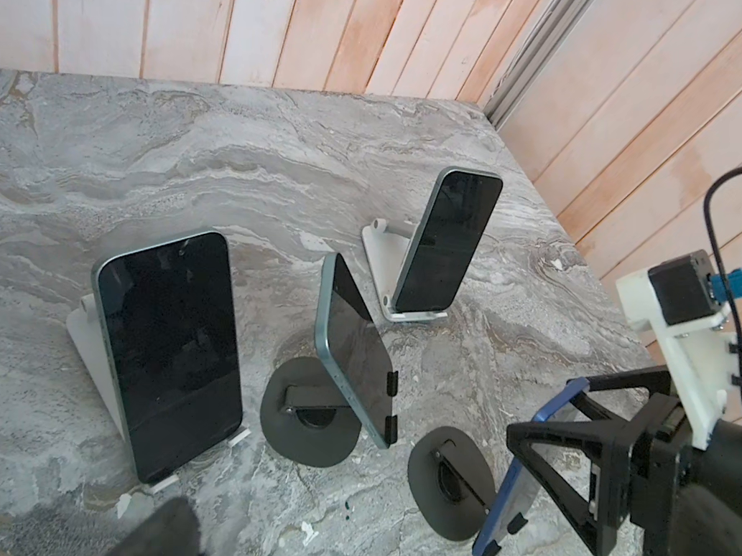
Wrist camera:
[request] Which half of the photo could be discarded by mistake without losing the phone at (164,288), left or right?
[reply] right
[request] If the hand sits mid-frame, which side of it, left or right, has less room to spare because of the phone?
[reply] left
